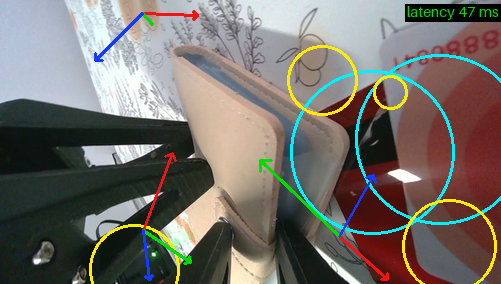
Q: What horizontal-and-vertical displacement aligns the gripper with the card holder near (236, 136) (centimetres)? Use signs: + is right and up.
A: (-0.6, 4.1)
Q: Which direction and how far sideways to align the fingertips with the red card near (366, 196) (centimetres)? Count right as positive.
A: 2.9
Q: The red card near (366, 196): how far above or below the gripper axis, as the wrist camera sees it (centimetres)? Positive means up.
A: 3.1
